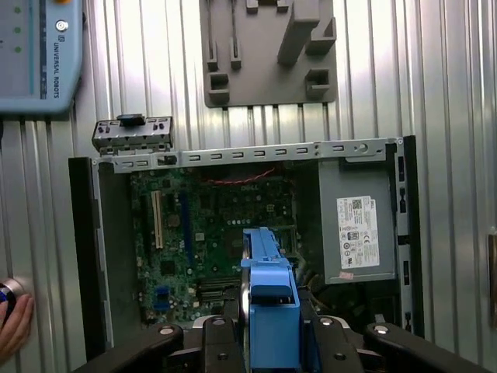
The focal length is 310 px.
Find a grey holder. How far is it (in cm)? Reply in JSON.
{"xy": [268, 50], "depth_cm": 47.6}
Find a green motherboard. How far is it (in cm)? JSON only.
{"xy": [190, 217], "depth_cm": 46.7}
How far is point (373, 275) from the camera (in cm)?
33.4
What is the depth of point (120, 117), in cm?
34.1
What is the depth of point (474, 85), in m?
0.492
